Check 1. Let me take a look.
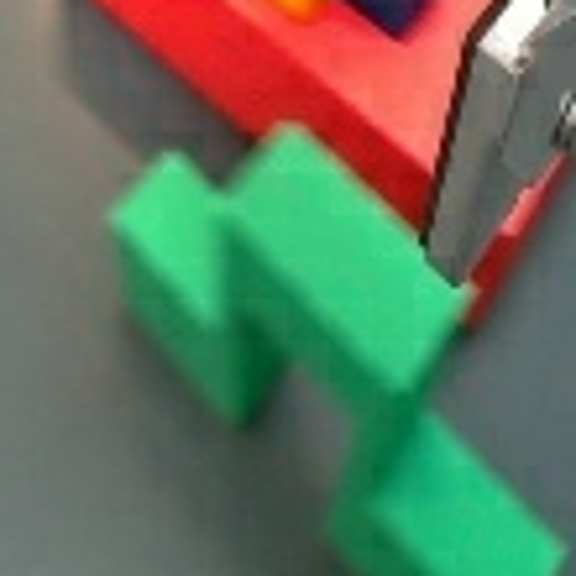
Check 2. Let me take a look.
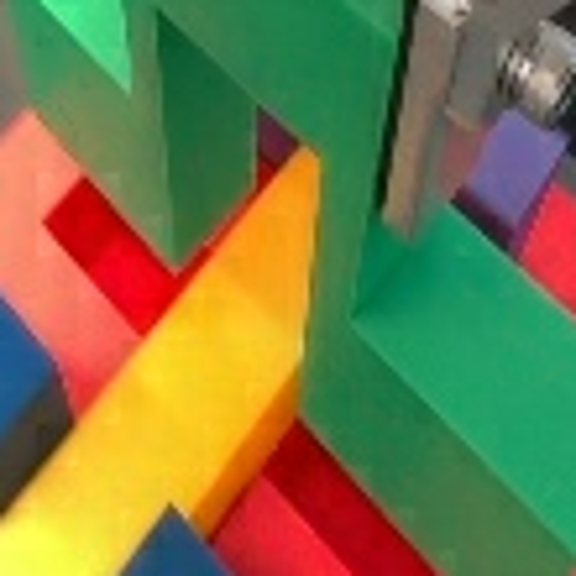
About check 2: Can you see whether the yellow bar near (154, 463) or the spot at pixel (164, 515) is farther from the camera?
The yellow bar near (154, 463)
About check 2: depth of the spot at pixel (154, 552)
7.5 in
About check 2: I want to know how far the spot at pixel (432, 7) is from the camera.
4.2 in
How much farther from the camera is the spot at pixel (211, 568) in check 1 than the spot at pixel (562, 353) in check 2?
4.7 in
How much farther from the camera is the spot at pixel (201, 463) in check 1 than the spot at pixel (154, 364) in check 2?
2.3 in
